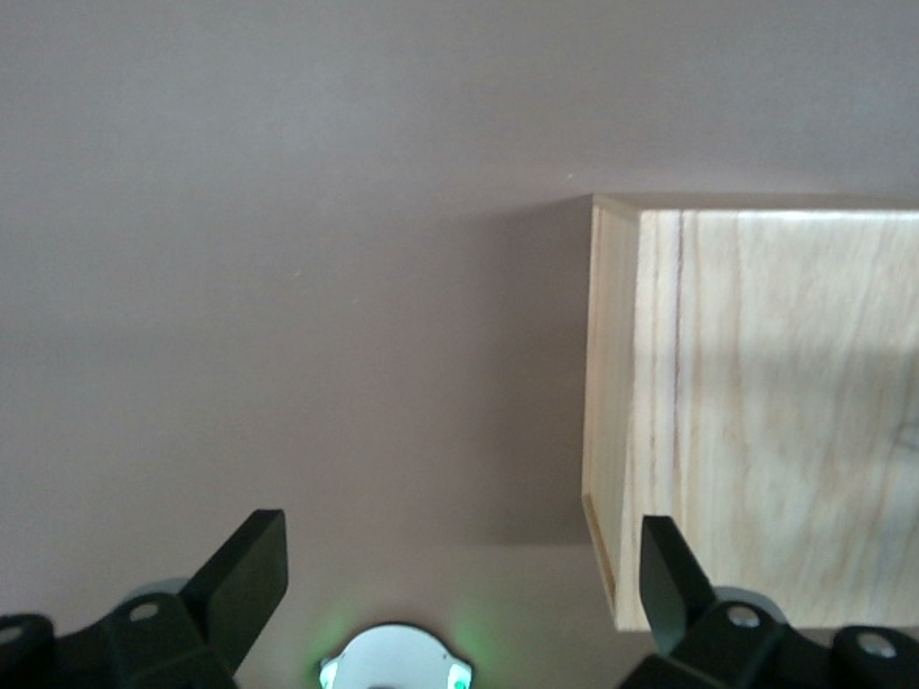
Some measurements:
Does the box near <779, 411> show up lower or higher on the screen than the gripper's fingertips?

The box near <779, 411> is higher in the image.

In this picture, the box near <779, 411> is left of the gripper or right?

The box near <779, 411>? right.

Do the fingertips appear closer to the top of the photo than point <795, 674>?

Yes.

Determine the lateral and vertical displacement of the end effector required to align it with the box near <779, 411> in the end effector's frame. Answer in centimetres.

Go 21.8 cm right and 2.9 cm down.

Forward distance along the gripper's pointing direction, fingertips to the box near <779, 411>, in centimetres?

28.4 cm more.

